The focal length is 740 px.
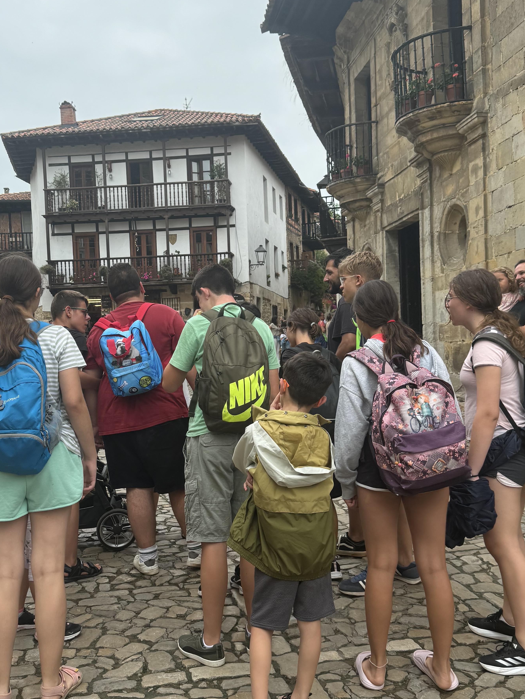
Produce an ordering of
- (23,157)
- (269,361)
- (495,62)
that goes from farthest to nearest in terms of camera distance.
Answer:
(23,157), (495,62), (269,361)

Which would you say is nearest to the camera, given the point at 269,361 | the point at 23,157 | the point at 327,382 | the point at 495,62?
the point at 327,382

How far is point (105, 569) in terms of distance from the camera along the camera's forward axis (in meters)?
4.82

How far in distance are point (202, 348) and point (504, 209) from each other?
714cm

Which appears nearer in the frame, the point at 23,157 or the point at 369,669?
the point at 369,669

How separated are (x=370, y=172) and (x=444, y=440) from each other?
41.9 feet

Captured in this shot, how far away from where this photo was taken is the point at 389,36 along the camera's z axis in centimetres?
1350

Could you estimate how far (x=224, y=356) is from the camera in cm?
345

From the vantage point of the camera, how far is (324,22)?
1574 cm

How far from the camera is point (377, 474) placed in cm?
300

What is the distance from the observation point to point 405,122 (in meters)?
10.8

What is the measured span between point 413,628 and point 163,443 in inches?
70.5

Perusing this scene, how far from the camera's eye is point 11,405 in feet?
9.34

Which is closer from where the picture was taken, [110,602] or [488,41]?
[110,602]

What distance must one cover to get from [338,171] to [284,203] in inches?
1122

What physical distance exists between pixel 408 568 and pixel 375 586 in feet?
5.04

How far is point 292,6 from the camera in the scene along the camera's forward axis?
1486 centimetres

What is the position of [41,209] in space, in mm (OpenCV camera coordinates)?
(-10459, -6613, 34612)

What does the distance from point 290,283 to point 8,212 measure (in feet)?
55.4

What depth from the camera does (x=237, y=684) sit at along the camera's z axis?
10.5 ft

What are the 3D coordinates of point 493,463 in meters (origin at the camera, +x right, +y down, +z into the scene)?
(1.00, 0.50, 3.23)

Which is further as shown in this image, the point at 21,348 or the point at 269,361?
the point at 269,361

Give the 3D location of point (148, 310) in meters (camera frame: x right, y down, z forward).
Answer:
(-0.71, -0.24, 4.54)
